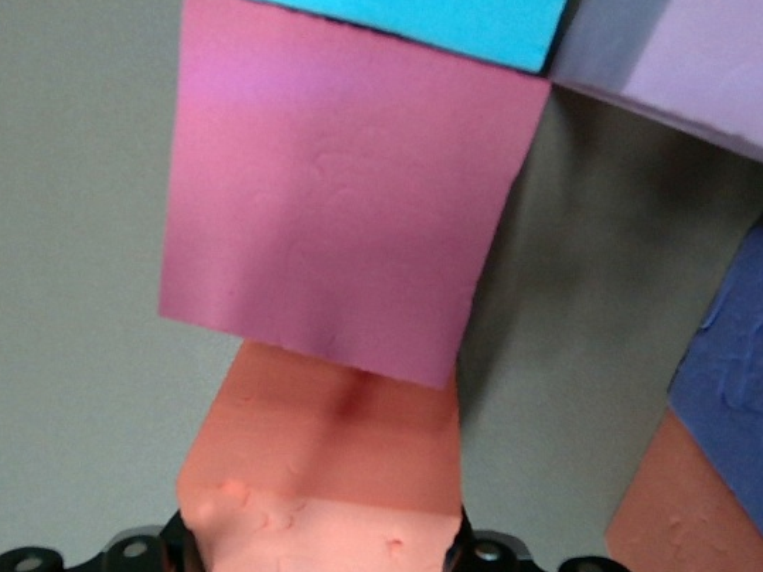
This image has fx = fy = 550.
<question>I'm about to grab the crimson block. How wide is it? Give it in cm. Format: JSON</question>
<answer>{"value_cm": 5.8}</answer>
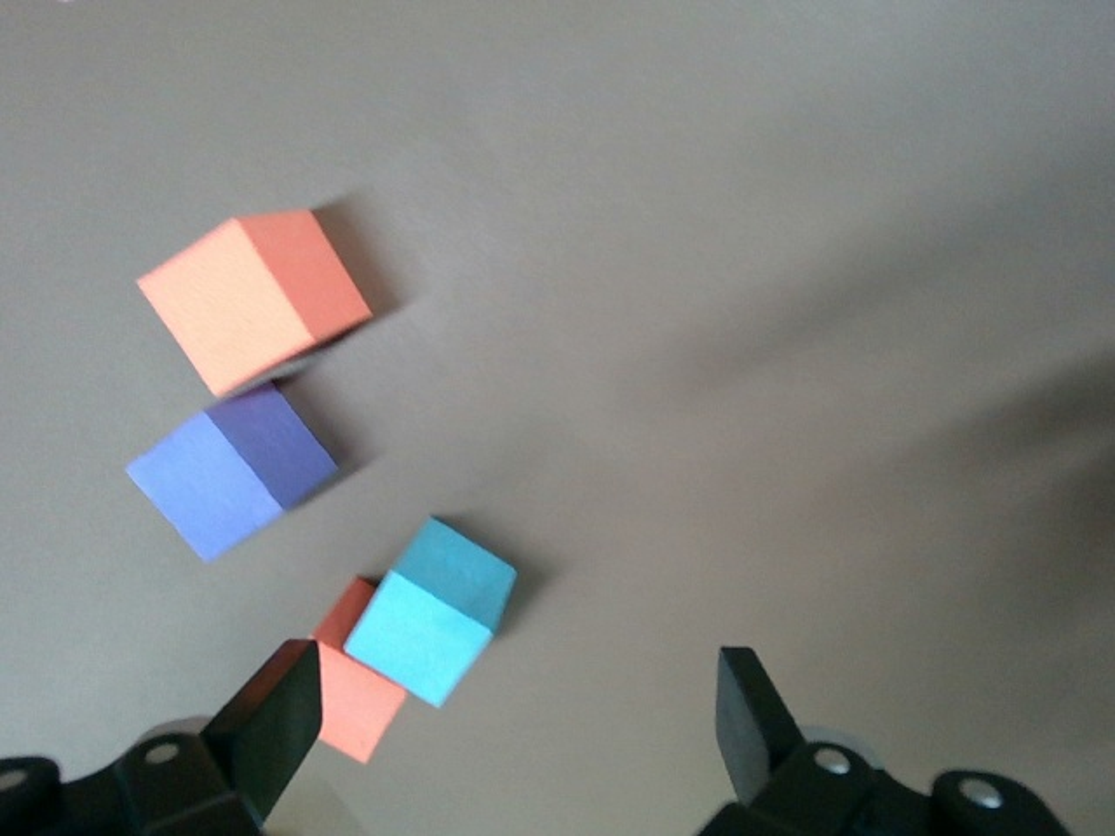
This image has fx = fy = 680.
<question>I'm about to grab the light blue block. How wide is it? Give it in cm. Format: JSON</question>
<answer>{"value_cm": 6.1}</answer>
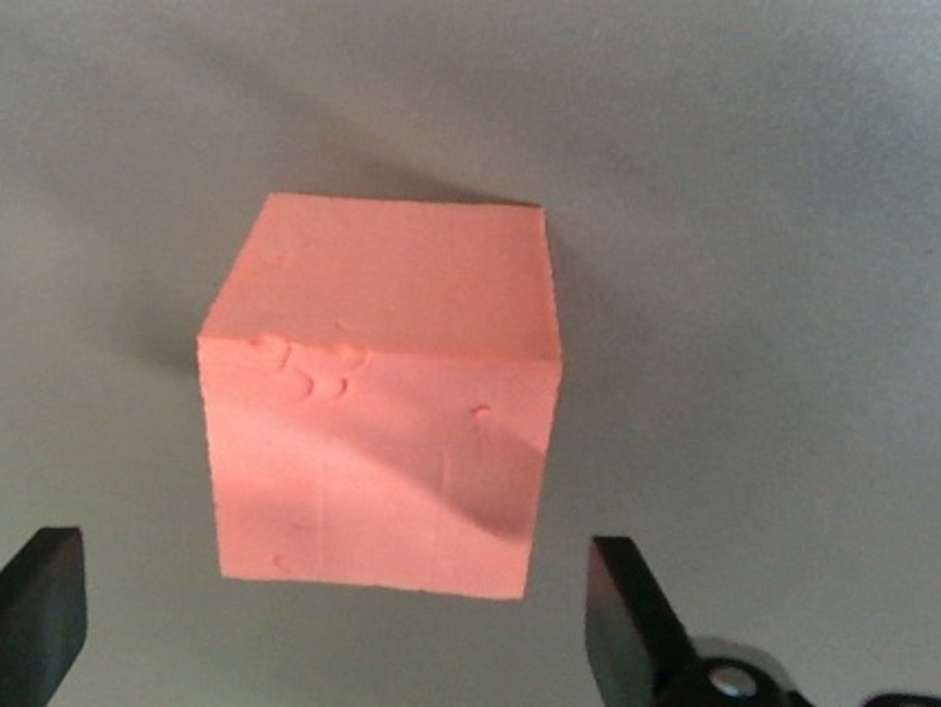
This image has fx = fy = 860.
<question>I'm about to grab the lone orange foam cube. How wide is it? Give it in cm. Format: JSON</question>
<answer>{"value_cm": 6.2}</answer>
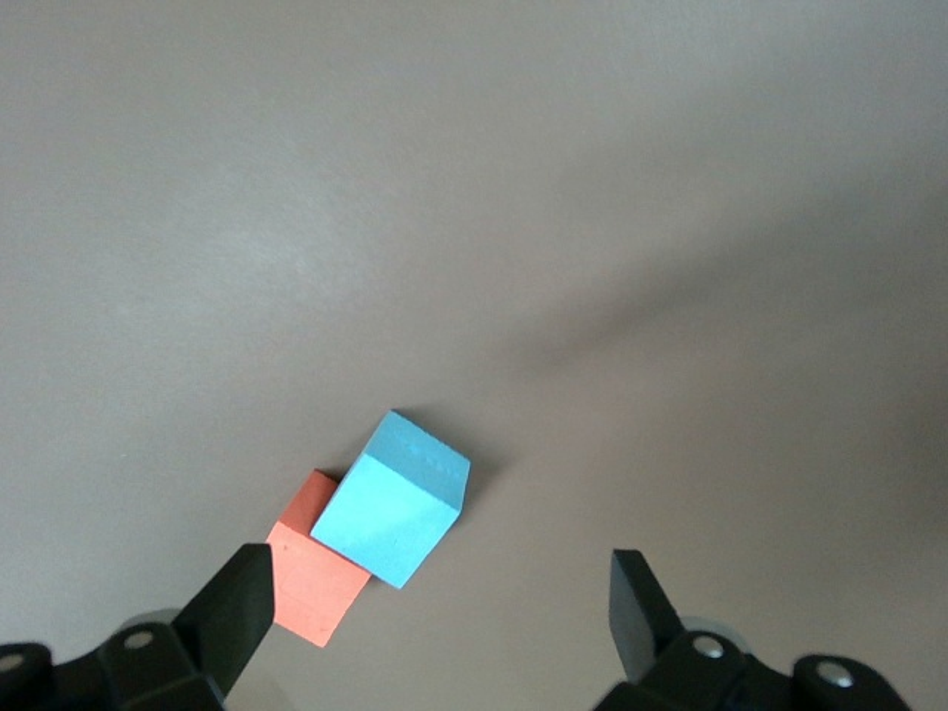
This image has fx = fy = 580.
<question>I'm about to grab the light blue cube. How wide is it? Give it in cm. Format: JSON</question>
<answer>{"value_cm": 6.1}</answer>
